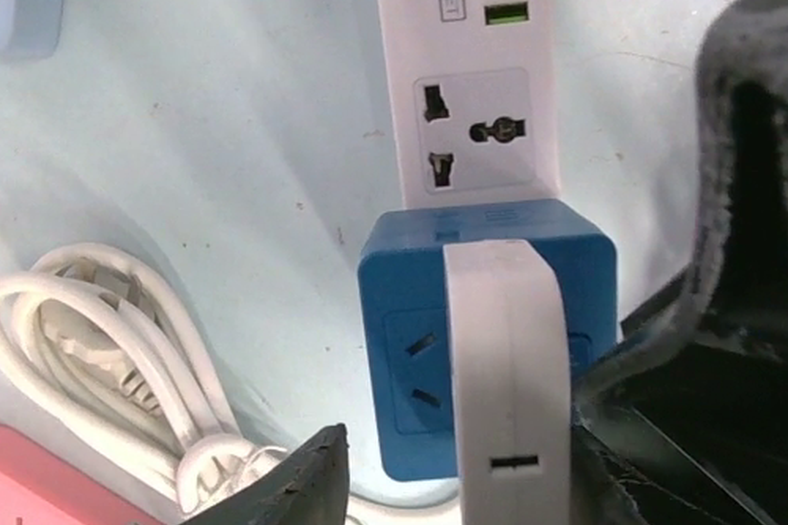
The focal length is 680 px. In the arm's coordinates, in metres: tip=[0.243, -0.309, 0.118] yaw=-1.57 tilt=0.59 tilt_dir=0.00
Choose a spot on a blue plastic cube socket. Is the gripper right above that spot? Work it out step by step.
Blue plastic cube socket: pixel (402, 268)
Going straight down, the gripper lands at: (452, 442)
Offset right in the picture: about -0.011 m
Offset up in the picture: about 0.037 m
Picture right, in the arm's axes = (cos(yaw), sin(yaw)) = (cos(-1.57), sin(-1.57)) = (0.001, -1.000)
Picture up, in the arm's axes = (-sin(yaw), cos(yaw)) = (1.000, 0.001)
Move = offset right * picture right + offset up * picture up = -0.011 * (0.001, -1.000) + 0.037 * (1.000, 0.001) = (0.037, 0.011) m
Goal = tip + move = (0.243, -0.309) + (0.037, 0.011) = (0.280, -0.298) m
Distance to move = sqrt(0.037^2 + 0.011^2) = 0.039 m
Lined up (within 0.02 m)? 0.039 >= 0.02, so no
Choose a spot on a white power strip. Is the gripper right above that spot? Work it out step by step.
White power strip: pixel (467, 24)
Going straight down, the gripper lands at: (452, 442)
Offset right in the picture: about 0.005 m
Offset up in the picture: about 0.098 m
Picture right, in the arm's axes = (cos(yaw), sin(yaw)) = (cos(-1.57), sin(-1.57)) = (0.001, -1.000)
Picture up, in the arm's axes = (-sin(yaw), cos(yaw)) = (1.000, 0.001)
Move = offset right * picture right + offset up * picture up = 0.005 * (0.001, -1.000) + 0.098 * (1.000, 0.001) = (0.098, -0.005) m
Goal = tip + move = (0.243, -0.309) + (0.098, -0.005) = (0.341, -0.314) m
Distance to move = sqrt(0.098^2 + (-0.005)^2) = 0.098 m
Lined up (within 0.02 m)? 0.098 >= 0.02, so no
